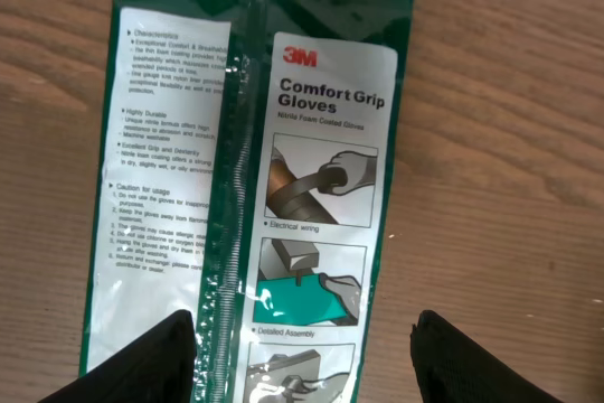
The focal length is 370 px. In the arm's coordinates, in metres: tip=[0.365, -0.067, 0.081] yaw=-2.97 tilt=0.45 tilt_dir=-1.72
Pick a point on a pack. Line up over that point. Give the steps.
Pack: pixel (254, 83)
Spot straight below the gripper: (277, 271)
Gap right in the picture ≈ -0.011 m
Gap up in the picture ≈ 0.085 m
Picture right, in the arm's axes = (cos(yaw), sin(yaw)) = (cos(-2.97), sin(-2.97)) = (-0.985, -0.171)
Picture up, in the arm's axes = (-sin(yaw), cos(yaw)) = (0.171, -0.985)
Move = gap right × picture right + gap up × picture up = -0.011 × (-0.985, -0.171) + 0.085 × (0.171, -0.985) = (0.025, -0.082) m
Goal = tip + move = (0.365, -0.067) + (0.025, -0.082) = (0.390, -0.149) m
Length of the move = √(0.025² + (-0.082)²) = 0.086 m
Lined up before the move (within 0.02 m)? 0.086 ≥ 0.02, so no
